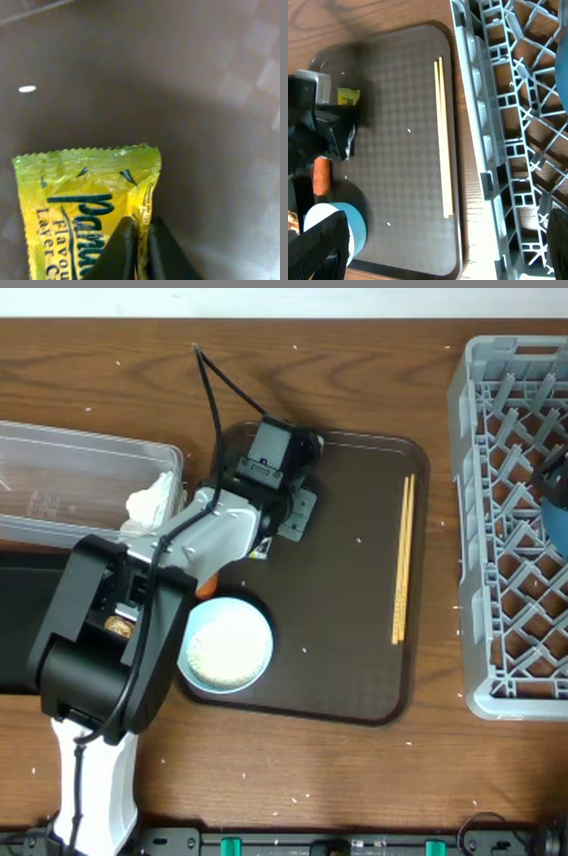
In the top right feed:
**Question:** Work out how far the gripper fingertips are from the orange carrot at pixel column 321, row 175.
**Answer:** Something like 44.7cm.

